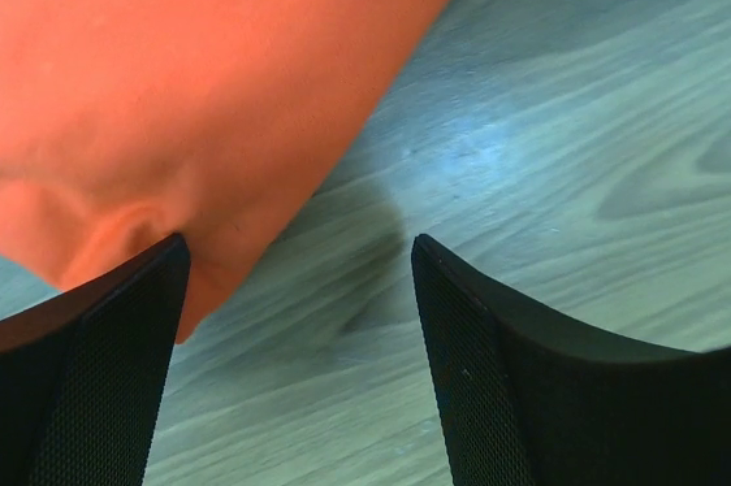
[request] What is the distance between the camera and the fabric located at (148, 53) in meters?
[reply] That's 0.140 meters.
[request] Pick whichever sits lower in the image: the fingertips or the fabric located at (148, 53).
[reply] The fingertips are lower in the image.
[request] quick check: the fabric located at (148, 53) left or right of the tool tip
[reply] Left, judging by the image.
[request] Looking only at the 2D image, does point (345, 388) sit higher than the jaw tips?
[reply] No.
